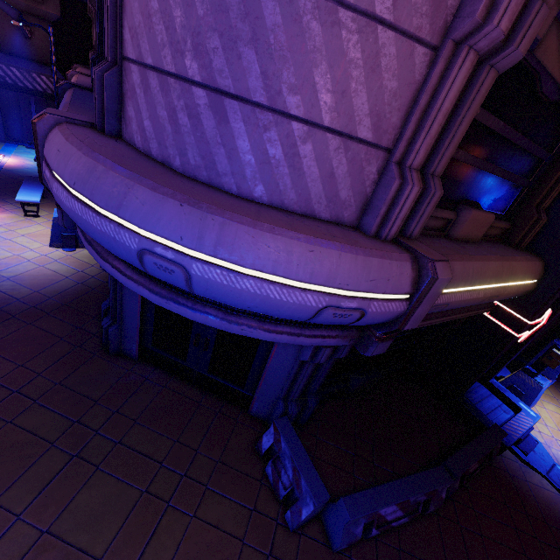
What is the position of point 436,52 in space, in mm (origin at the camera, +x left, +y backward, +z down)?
(-1619, -2902, -2363)

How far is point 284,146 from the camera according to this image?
3203mm

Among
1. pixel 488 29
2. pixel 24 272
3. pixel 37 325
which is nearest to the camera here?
pixel 488 29

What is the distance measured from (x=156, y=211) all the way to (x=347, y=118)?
231 cm

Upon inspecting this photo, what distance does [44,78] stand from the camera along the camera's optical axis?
15.1m

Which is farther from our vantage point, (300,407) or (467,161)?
(300,407)

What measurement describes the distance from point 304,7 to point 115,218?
282 centimetres

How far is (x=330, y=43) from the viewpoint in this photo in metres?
2.74

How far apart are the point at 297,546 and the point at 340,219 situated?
17.1ft

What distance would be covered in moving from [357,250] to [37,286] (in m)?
8.58

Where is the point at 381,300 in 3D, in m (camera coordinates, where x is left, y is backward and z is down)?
(-1.25, -3.42, 0.25)

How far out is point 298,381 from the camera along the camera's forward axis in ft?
17.6

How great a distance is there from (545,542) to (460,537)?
2.10 metres

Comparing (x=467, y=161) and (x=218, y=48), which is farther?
(x=467, y=161)

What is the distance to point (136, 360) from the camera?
6504 millimetres

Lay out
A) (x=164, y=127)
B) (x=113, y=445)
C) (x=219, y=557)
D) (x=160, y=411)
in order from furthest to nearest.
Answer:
1. (x=160, y=411)
2. (x=113, y=445)
3. (x=219, y=557)
4. (x=164, y=127)

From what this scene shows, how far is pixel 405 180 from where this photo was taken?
339 cm

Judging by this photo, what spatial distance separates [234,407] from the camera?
625 cm

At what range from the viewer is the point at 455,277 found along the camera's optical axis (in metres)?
4.14

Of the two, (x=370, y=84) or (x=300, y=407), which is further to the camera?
(x=300, y=407)

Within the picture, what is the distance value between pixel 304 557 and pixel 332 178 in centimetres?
576

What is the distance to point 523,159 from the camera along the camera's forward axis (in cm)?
541

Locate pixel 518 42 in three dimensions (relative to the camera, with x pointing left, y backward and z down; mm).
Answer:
(-2460, -2889, -2451)
